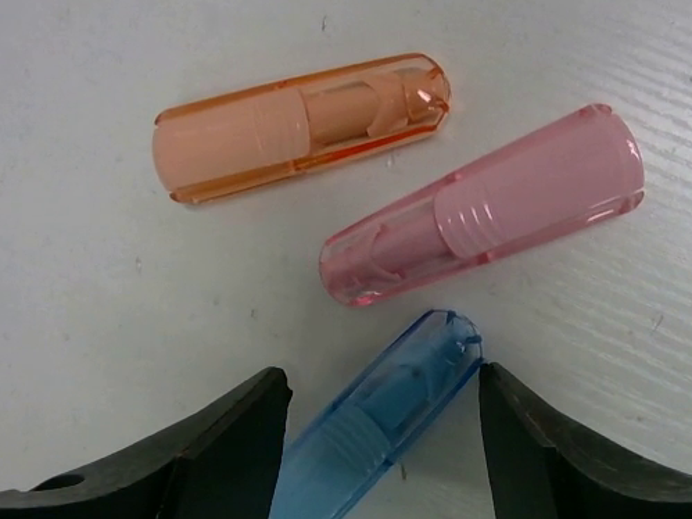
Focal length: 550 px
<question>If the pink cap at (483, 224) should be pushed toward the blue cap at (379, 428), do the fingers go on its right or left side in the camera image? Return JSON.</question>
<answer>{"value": "right"}</answer>
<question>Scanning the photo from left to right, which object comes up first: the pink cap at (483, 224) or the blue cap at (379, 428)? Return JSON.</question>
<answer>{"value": "the blue cap"}</answer>
